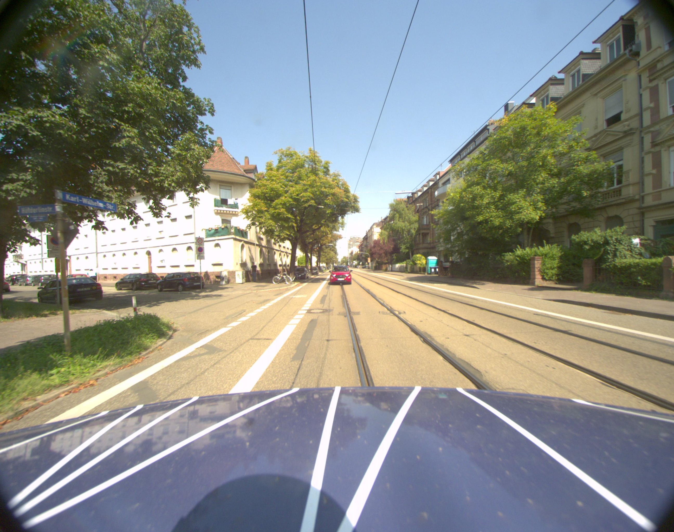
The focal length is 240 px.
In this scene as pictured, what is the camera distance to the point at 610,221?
1515cm

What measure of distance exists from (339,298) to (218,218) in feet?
55.3

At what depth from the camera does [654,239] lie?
1298cm

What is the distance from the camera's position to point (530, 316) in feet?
25.3

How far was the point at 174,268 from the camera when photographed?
2381cm

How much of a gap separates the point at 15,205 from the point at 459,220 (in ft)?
74.2

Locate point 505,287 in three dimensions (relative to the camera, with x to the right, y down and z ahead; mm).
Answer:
(10605, 1229, 15003)

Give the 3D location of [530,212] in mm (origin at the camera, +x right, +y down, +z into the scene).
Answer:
(10662, -3143, 13135)

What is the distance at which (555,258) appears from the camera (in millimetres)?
13363

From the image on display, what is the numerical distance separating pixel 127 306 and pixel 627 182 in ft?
93.0

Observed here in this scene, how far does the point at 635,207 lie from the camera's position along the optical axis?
13.7 meters

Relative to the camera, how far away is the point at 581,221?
16743 mm

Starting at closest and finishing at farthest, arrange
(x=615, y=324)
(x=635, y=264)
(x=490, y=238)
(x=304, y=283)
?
(x=615, y=324) → (x=635, y=264) → (x=490, y=238) → (x=304, y=283)

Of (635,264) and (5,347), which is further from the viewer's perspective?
(635,264)

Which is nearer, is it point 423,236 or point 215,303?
point 215,303

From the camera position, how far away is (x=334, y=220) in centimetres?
2358

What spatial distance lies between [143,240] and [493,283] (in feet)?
113

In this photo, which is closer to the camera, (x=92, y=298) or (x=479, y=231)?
(x=92, y=298)

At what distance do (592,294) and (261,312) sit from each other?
1428 cm

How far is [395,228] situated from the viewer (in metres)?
42.0

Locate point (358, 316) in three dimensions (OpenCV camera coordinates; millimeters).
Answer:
(719, 1661, 8235)

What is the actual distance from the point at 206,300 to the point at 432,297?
12223mm

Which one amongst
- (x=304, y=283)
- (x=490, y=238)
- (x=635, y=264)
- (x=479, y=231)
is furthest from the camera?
(x=304, y=283)
